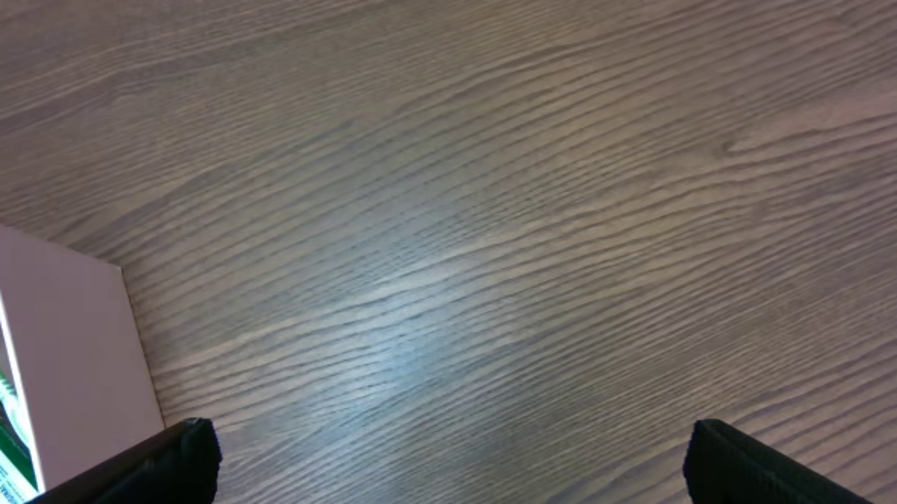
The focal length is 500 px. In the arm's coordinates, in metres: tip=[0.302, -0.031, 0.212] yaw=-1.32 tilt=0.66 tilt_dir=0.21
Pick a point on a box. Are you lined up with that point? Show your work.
Box: pixel (44, 293)
Going straight down, the gripper lands at: (434, 403)
Gap right in the picture ≈ -0.200 m
Gap up in the picture ≈ 0.055 m
Picture right, in the arm's axes = (cos(yaw), sin(yaw)) = (cos(-1.32), sin(-1.32)) = (0.248, -0.969)
Picture up, in the arm's axes = (-sin(yaw), cos(yaw)) = (0.969, 0.248)
Move = gap right × picture right + gap up × picture up = -0.200 × (0.248, -0.969) + 0.055 × (0.969, 0.248) = (0.004, 0.207) m
New position = tip + move = (0.302, -0.031) + (0.004, 0.207) = (0.306, 0.176) m
Length of the move = √(0.004² + 0.207²) = 0.207 m
Lined up (within 0.02 m)? 0.207 ≥ 0.02, so no
